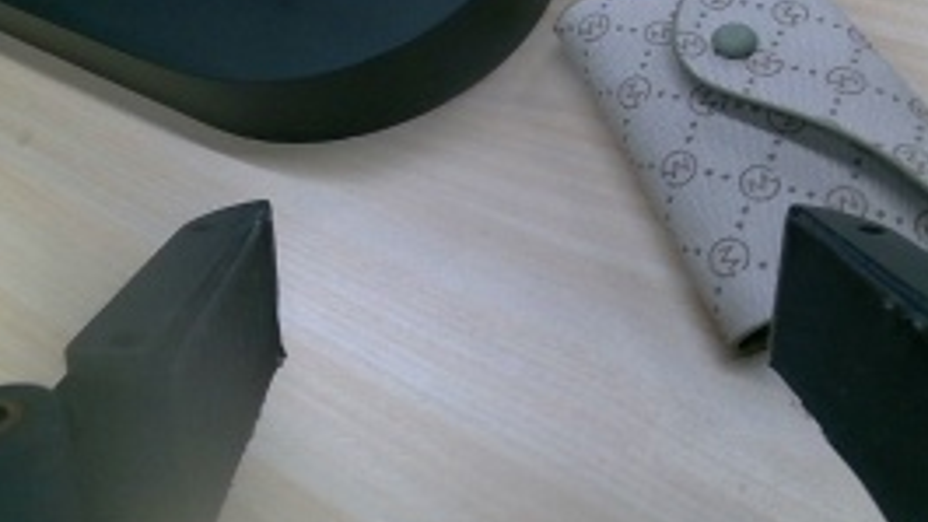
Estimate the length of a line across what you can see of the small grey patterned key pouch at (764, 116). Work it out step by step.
Physical span: about 6.0 cm
Opposite edges: (645, 182), (875, 56)
Apparent span = sqrt((875 - 645)^2 + (182 - 56)^2) = 262 px
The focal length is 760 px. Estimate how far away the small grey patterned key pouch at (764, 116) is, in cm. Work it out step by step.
Distance from the camera = focal length * physical span / apparent span = 760 * 6.0 / 262 = 17.4 cm
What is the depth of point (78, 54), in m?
0.248
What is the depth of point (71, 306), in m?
0.213
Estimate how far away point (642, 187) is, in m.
0.197
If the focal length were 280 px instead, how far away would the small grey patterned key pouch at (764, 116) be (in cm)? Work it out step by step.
Distance from the camera = focal length * physical span / apparent span = 280 * 6.0 / 262 = 6.4 cm
